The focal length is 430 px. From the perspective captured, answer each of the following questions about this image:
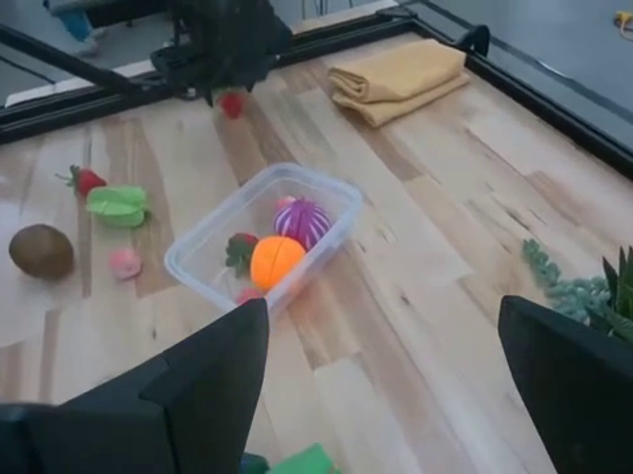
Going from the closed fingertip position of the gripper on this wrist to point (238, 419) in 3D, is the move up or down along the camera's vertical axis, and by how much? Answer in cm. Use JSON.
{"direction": "down", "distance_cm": 1.7}

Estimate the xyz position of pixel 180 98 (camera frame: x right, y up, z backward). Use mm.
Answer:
(-222, 227, -717)

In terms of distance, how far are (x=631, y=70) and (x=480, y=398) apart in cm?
289.2

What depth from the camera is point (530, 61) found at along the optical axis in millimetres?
2629

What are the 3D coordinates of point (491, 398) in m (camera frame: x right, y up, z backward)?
(0.134, -0.124, -0.319)

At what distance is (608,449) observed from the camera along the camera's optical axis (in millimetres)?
66

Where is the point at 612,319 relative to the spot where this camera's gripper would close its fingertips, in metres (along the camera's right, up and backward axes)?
(0.157, -0.030, -0.133)

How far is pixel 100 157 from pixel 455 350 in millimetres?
543

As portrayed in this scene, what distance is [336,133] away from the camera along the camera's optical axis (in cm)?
59.0

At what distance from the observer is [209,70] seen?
544mm

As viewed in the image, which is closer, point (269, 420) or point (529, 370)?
point (529, 370)

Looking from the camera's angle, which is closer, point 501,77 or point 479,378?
point 479,378

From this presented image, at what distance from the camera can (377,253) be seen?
43.4 cm

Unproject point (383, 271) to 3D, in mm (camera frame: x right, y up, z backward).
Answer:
(65, -34, -416)

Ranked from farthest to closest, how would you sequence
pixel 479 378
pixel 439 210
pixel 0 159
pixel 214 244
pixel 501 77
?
pixel 0 159 > pixel 501 77 > pixel 439 210 > pixel 214 244 > pixel 479 378

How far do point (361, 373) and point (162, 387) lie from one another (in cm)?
30.4

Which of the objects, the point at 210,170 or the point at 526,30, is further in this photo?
the point at 526,30

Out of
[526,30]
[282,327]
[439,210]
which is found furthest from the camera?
[526,30]

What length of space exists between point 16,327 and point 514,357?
1.575ft

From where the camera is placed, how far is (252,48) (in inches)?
20.11

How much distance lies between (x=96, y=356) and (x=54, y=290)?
0.11 metres

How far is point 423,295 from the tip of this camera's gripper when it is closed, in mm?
297

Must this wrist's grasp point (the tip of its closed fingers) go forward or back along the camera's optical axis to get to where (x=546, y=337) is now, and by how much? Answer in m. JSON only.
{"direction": "back", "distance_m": 0.026}

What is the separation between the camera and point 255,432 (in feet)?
1.08

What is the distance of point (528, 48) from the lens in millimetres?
2721

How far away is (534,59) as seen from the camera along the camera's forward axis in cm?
259.9

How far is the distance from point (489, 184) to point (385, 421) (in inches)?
11.61
